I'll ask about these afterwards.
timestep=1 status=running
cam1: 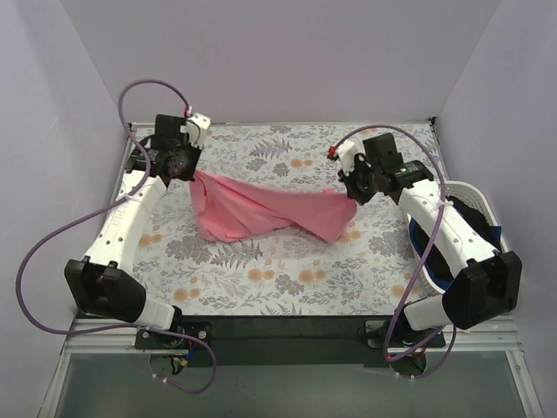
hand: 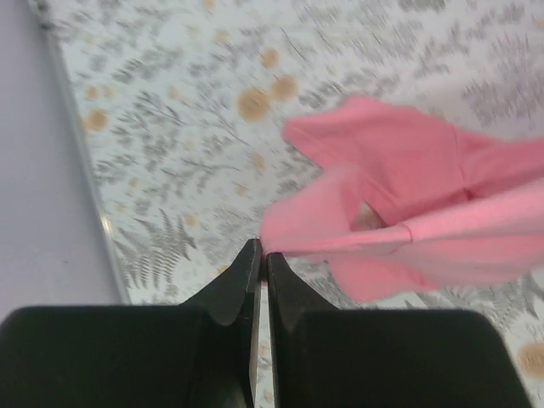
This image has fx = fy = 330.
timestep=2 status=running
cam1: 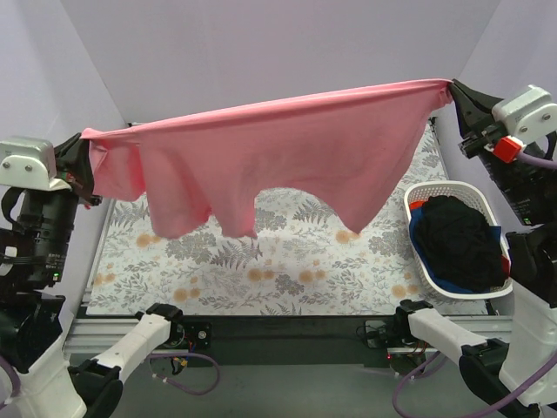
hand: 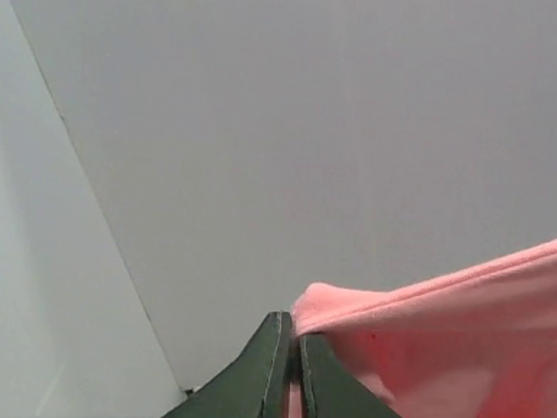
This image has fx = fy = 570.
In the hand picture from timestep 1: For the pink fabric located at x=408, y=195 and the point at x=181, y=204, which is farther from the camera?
the point at x=181, y=204
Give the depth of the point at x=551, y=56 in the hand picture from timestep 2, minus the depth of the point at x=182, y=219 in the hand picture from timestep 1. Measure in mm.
308 mm
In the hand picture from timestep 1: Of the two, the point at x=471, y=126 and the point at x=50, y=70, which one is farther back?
the point at x=50, y=70
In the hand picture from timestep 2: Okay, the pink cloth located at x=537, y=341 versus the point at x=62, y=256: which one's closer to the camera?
the pink cloth located at x=537, y=341
